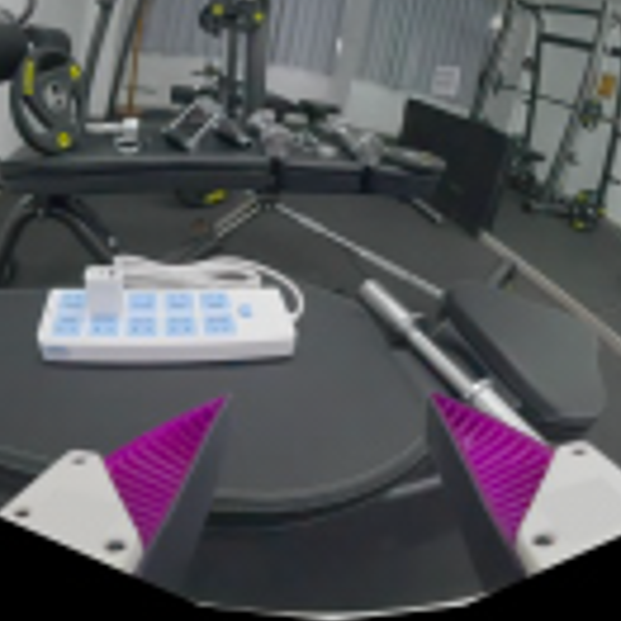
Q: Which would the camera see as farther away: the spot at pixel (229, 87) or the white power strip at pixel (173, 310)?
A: I think the spot at pixel (229, 87).
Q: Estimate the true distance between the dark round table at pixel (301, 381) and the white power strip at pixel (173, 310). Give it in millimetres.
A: Approximately 165 mm.
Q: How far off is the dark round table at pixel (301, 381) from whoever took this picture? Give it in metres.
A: The depth is 0.454 m.
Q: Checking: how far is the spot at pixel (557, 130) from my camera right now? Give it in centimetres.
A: Estimated at 409.0 cm.
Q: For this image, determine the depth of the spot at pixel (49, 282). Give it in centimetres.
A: That's 132.1 cm.
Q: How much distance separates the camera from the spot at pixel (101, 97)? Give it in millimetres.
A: Close to 3317 mm.
